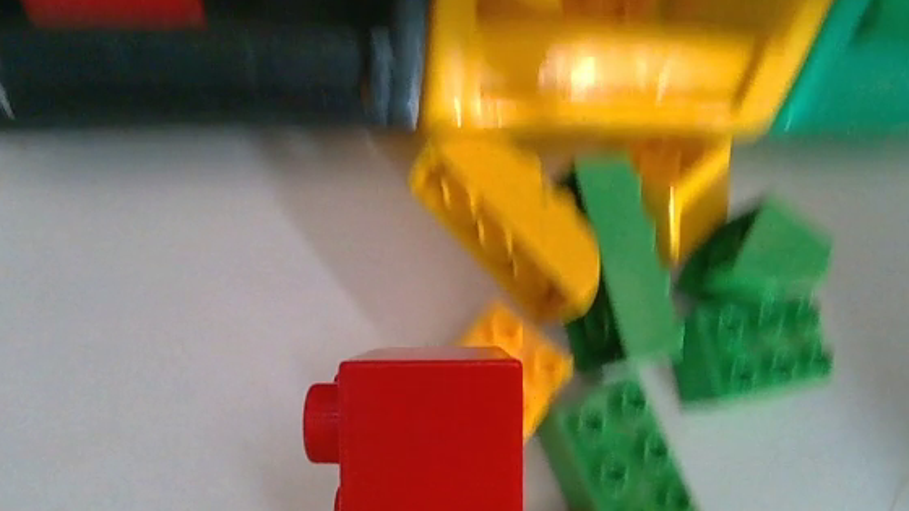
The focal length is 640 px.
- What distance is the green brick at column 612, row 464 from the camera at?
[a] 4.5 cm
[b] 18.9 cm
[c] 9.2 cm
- [b] 18.9 cm
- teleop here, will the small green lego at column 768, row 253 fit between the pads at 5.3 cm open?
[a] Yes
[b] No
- [a] Yes
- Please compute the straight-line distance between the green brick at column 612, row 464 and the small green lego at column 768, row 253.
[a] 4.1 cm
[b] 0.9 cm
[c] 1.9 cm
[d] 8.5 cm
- [d] 8.5 cm
